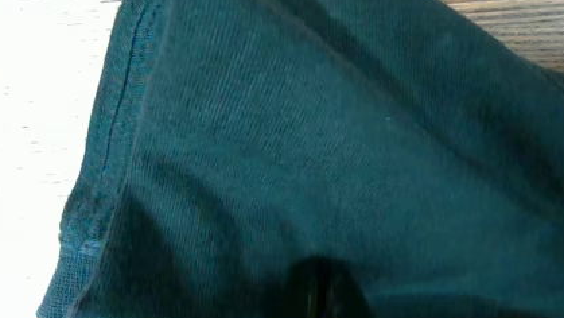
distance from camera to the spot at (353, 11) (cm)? Depth: 11.1 cm.
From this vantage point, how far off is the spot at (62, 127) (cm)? That's 12.0 cm.
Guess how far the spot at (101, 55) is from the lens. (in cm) It's about 11.5 cm away.
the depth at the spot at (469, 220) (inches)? Maybe 4.7 in.
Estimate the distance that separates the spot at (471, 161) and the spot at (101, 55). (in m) Roughly 0.102 m in a straight line.
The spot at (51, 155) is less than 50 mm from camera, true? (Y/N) N
